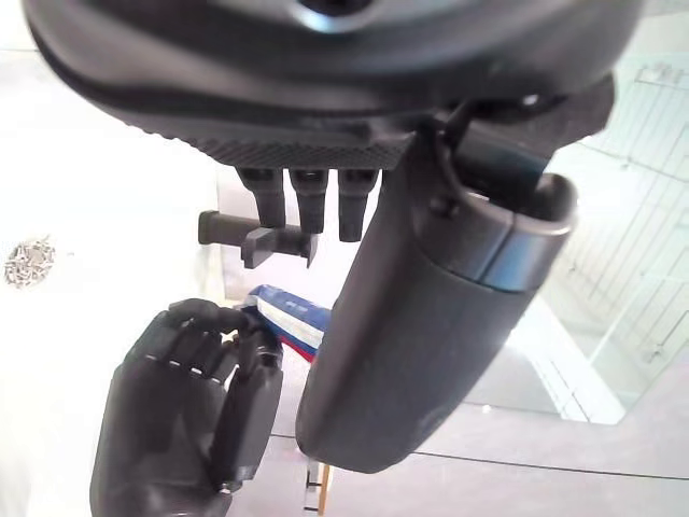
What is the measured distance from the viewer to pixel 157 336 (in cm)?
22.1

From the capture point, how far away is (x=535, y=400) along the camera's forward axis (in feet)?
2.654

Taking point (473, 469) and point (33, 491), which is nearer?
point (33, 491)

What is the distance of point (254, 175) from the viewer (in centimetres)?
13.3

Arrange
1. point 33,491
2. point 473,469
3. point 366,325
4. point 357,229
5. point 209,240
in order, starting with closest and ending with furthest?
1. point 366,325
2. point 357,229
3. point 33,491
4. point 209,240
5. point 473,469

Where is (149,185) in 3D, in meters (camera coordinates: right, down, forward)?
(-0.264, -0.111, 0.438)

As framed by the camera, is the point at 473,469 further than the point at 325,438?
Yes

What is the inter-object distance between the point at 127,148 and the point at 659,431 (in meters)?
1.255

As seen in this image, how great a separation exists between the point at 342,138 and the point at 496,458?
3.303 ft

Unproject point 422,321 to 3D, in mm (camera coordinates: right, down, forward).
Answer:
(15, 10, 62)

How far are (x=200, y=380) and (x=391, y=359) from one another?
20.5cm

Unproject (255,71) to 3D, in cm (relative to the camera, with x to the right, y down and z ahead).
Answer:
(-1.2, -2.6, 4.3)

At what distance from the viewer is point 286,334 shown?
200 millimetres

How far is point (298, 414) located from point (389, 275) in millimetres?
67

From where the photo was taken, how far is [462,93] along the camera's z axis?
0.149 ft

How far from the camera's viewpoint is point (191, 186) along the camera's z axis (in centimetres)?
48.1

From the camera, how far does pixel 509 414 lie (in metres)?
0.815

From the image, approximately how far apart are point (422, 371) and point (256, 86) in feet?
0.196

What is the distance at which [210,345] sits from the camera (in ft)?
0.764

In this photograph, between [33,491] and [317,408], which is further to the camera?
[33,491]

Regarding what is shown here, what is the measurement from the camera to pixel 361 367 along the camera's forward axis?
73 mm

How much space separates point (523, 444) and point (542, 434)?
0.168ft

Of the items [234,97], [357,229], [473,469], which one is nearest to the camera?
[234,97]
